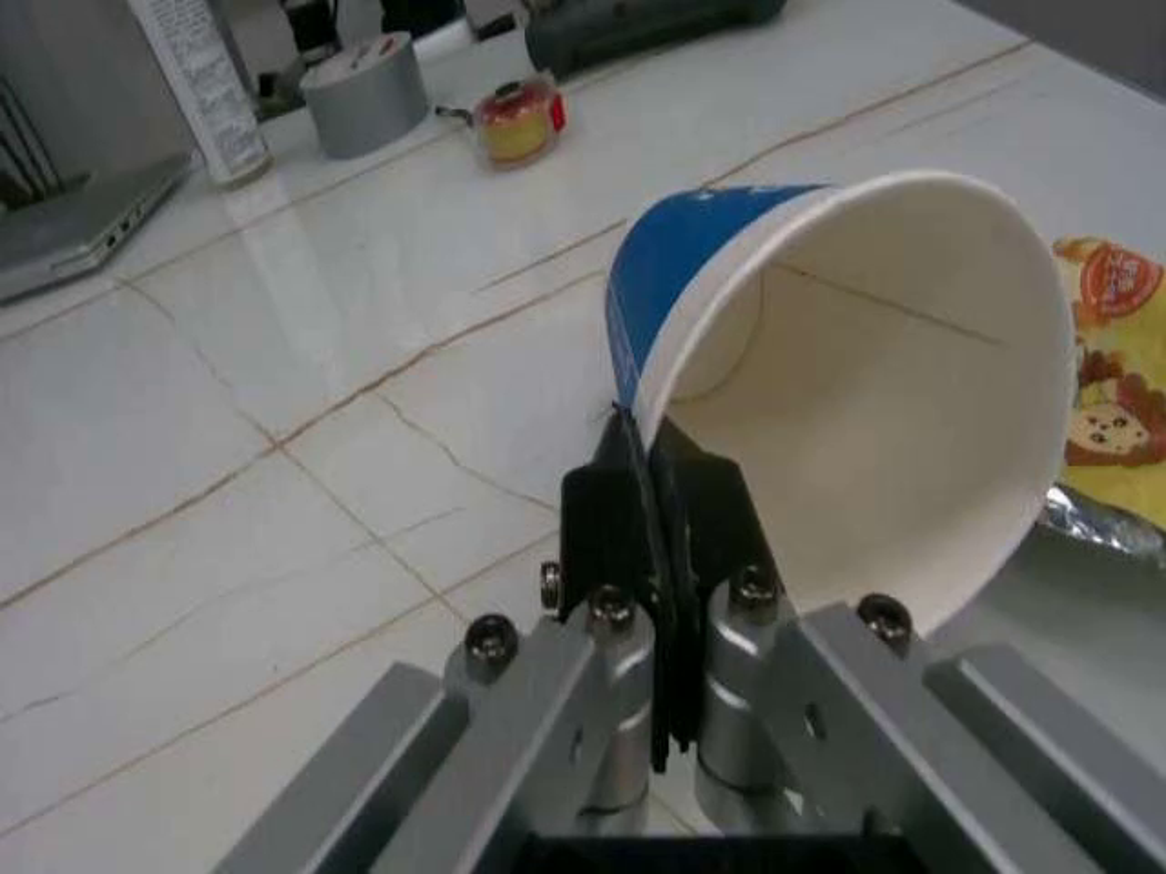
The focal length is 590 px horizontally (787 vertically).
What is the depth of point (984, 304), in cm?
13.3
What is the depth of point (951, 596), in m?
0.142
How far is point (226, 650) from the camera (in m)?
0.212
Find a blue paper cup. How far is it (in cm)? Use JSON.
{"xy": [829, 385], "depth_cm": 17.8}
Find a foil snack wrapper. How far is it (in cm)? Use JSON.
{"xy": [1108, 437], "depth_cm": 14.6}
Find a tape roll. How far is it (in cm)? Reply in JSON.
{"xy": [363, 91], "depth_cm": 50.3}
